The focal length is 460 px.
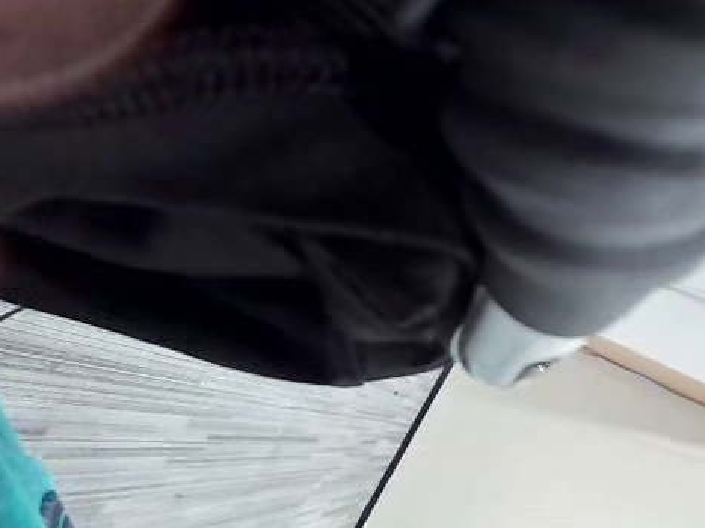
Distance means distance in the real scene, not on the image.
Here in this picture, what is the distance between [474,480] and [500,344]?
99.46 inches

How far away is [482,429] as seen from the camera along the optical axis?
2345 mm

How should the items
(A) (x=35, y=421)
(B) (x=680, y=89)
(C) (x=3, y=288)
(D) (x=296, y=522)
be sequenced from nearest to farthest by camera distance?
1. (B) (x=680, y=89)
2. (C) (x=3, y=288)
3. (A) (x=35, y=421)
4. (D) (x=296, y=522)

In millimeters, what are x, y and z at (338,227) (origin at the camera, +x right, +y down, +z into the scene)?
(-2, -6, 70)

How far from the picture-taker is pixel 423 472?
2372 mm

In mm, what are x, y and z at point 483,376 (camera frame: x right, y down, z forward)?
(25, 22, 84)

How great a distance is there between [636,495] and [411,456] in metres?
1.114

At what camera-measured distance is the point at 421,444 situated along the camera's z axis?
2.439 m

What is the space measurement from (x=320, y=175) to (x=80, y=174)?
0.035 metres

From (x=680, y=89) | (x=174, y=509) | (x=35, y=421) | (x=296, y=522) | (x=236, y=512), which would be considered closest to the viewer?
(x=680, y=89)

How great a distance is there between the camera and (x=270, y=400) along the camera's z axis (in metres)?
1.435

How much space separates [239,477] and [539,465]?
1.524 m

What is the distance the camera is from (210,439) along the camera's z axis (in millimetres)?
1262

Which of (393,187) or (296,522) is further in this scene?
(296,522)

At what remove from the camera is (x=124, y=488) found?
3.494 feet

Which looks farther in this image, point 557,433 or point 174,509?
point 557,433

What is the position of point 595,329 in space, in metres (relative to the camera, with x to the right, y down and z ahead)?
(0.037, 0.010, 0.066)

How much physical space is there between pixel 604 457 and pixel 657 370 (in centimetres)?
50.3

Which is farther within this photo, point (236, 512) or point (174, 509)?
point (236, 512)

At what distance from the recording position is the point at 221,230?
0.247ft

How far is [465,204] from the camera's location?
61 millimetres

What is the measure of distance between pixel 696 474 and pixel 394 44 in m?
2.572

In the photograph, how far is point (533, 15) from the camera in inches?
1.71
